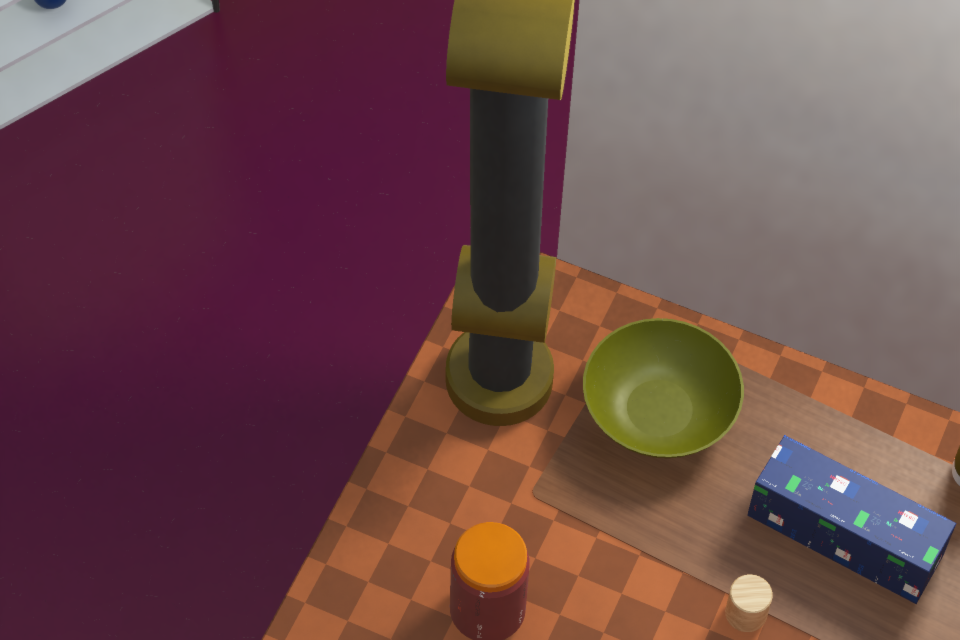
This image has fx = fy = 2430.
Is the box at 850,519 out past 6 m from the camera?

no

Is the bowl at 663,388 out past 4.8 m from the camera?

no

Is the cylinder at 748,603 out past 1 m from the camera?

yes

Is the jar at 489,582 out past 2 m from the camera?

yes

Is point 452,580 out past 5 m from the camera?

no

Is point 471,355 out past 6 m from the camera?

no

what depth is point 500,351 at
Measure in m. Roughly is fine.

2.6 m

